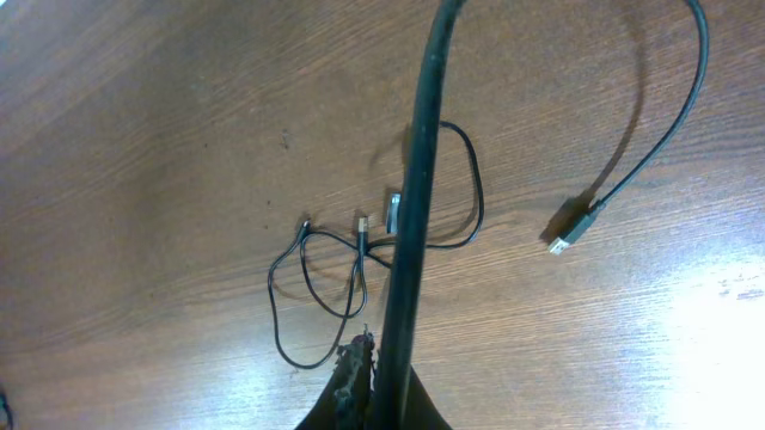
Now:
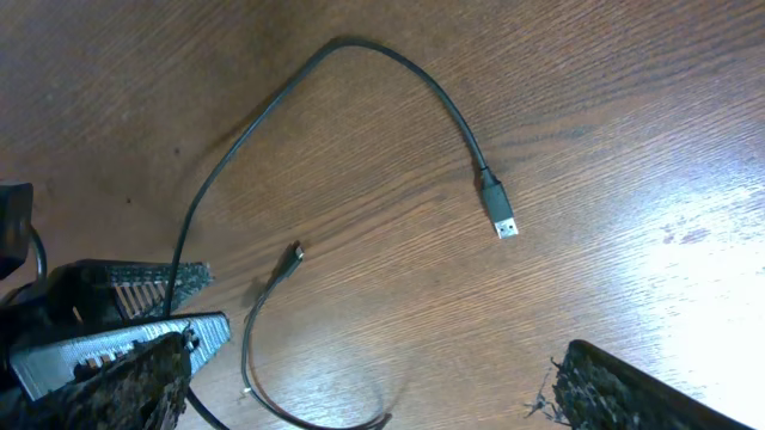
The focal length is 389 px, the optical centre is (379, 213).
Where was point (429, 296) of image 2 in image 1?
[488, 308]
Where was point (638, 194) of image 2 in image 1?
[700, 247]
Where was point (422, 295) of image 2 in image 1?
[482, 306]
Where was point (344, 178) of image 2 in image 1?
[432, 191]
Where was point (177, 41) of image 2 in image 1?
[312, 56]
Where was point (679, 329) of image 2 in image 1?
[724, 380]
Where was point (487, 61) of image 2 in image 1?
[578, 111]
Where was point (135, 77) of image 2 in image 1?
[269, 79]
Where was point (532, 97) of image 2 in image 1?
[614, 147]
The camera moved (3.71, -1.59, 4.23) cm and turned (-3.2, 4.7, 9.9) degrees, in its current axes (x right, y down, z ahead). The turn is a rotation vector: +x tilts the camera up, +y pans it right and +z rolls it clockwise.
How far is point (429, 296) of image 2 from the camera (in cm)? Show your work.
Match in image 1: (488, 308)
Lens distortion: small
With the camera's turn undone = (488, 308) rotated by (3.2, -4.7, -9.9) degrees = (466, 267)
Shift in x = 466 − 429 = 37 px
Pixels from centre = 466 − 379 = 87 px
Depth = (focal length × move right − pixels from centre × move ahead) / shift = (389 × 3.71 − 87 × 4.23) / 37 = (1443.19 − 368.01) / 37 = 1075.18 / 37 = 29.1 cm
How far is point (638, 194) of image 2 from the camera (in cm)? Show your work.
Match in image 1: (700, 247)
Lens distortion: small
With the camera's turn undone = (700, 247) rotated by (3.2, -4.7, -9.9) degrees = (649, 174)
Shift in y = 174 − 194 = -20 px
Pixels from centre = 174 − 213 = -39 px
Depth = (focal length × move down − pixels from centre × move ahead) / shift = (389 × (-1.59) − (-39) × 4.23) / (-20) = (-618.51 − (-164.97)) / (-20) = -453.54 / (-20) = 22.7 cm
